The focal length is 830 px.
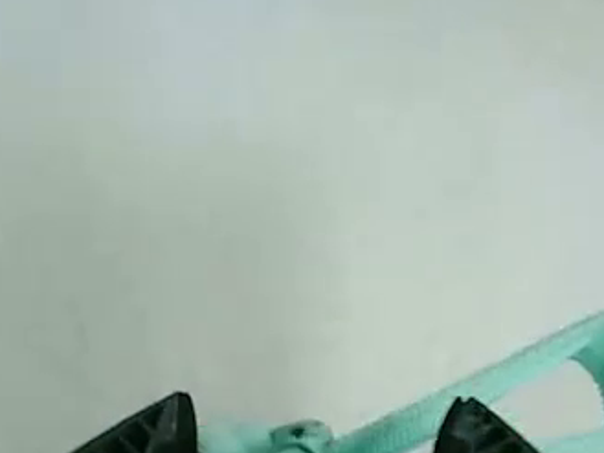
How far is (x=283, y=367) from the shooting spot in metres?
0.354

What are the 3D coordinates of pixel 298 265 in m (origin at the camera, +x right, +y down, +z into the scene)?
(-0.002, 0.017, 0.374)

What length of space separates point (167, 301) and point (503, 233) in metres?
0.154

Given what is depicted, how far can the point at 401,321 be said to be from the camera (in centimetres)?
36.4

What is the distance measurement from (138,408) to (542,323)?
178 millimetres

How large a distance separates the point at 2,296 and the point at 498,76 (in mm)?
256

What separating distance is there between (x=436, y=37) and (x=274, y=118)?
9.1cm

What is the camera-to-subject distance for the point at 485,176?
0.392 metres

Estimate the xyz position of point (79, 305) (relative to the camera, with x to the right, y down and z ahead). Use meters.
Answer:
(-0.100, 0.035, 0.364)

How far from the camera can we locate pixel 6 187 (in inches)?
15.25

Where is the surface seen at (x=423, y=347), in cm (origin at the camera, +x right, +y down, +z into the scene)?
(5.3, 5.3, 36.0)

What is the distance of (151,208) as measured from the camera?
38.4 centimetres

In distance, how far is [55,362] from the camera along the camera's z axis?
35.3 centimetres

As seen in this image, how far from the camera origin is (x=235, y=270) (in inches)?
14.64

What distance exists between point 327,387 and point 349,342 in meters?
0.023

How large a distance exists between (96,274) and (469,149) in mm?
182

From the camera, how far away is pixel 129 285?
0.369 meters

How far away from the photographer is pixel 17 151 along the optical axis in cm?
39.5
